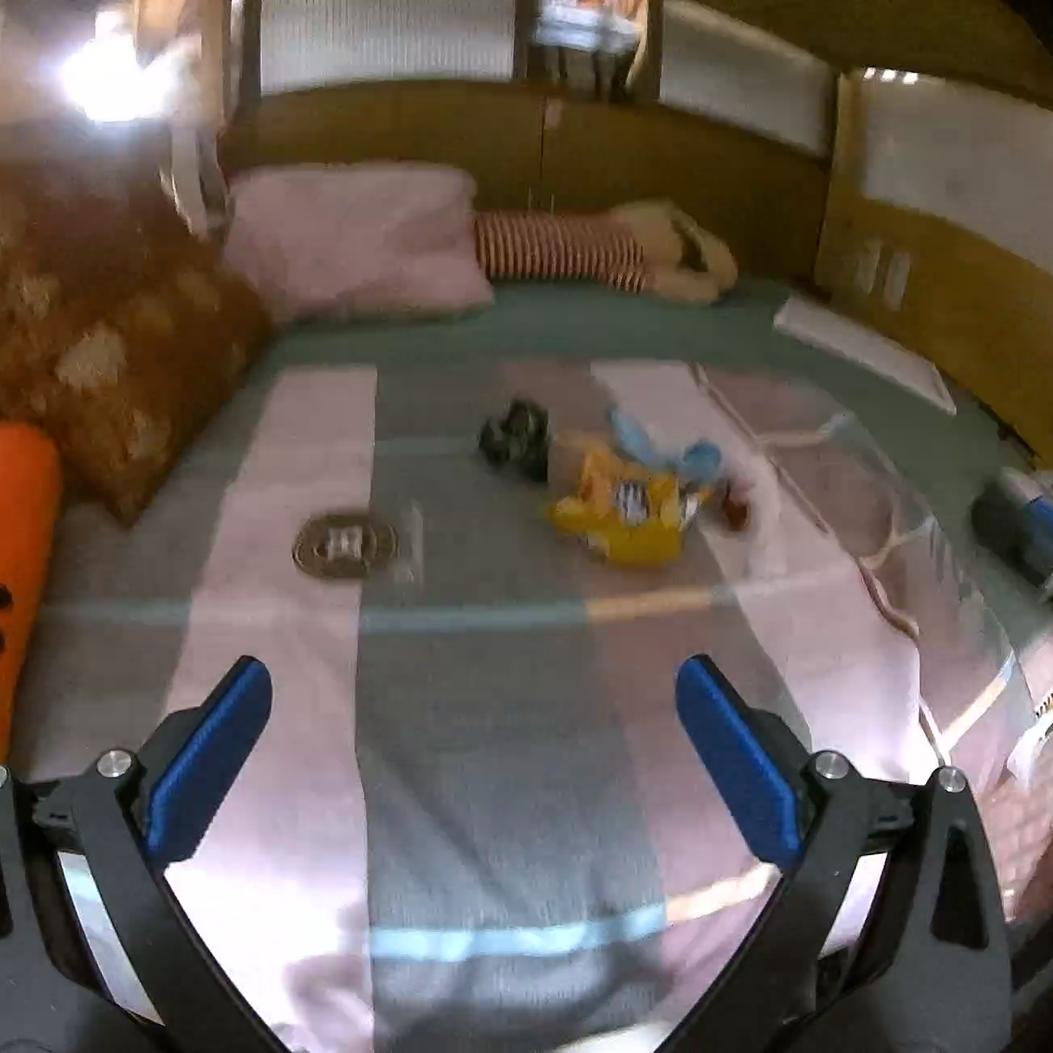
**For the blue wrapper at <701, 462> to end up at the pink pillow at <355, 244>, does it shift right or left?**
left

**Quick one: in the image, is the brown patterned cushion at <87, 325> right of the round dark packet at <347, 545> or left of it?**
left

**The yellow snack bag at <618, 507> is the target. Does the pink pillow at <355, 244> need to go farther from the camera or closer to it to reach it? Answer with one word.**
closer

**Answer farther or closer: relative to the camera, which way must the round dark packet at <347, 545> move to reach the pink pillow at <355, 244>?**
farther

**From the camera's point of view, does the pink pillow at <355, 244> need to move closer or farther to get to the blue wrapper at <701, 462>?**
closer

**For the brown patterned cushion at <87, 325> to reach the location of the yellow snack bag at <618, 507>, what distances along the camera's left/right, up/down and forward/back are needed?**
right: 47.8 centimeters, then down: 18.0 centimeters, then forward: 1.1 centimeters

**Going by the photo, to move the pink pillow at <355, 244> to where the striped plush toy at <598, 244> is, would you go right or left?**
right

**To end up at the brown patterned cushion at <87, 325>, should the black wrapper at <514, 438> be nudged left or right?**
left

